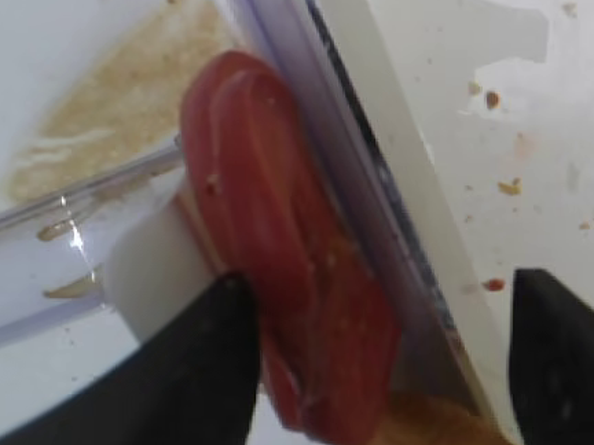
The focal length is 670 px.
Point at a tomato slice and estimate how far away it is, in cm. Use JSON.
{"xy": [329, 326], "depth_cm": 12.8}
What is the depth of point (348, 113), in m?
0.163
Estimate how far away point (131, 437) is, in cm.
6.8
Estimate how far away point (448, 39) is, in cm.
16.0
